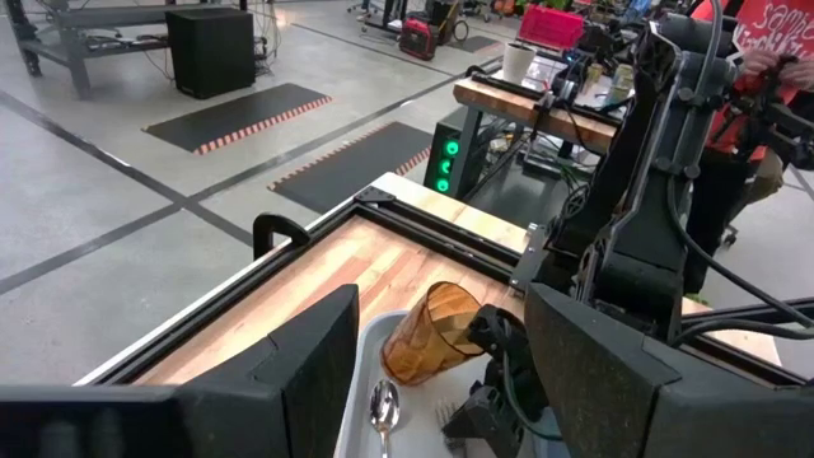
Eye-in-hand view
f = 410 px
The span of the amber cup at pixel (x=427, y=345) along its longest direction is 5.2 inches.
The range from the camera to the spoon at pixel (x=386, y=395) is 19.1 inches.
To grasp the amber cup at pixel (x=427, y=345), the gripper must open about 3.0 inches.
